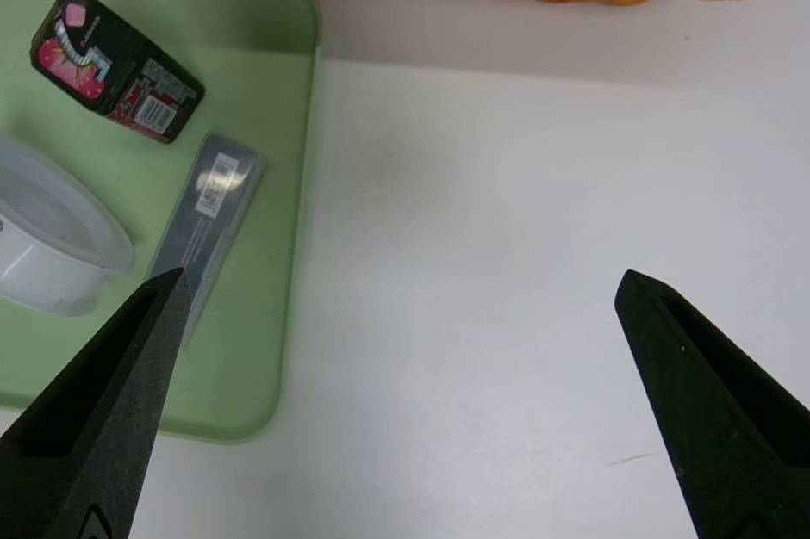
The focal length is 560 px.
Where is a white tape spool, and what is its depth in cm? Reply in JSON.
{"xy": [9, 227], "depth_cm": 24.0}
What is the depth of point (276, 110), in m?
0.318
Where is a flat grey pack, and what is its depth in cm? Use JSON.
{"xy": [209, 214], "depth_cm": 31.2}
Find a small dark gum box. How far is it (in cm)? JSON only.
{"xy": [117, 71], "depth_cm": 24.4}
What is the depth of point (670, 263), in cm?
30.5
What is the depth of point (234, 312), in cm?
32.9
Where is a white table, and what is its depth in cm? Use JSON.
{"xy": [530, 214], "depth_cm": 31.1}
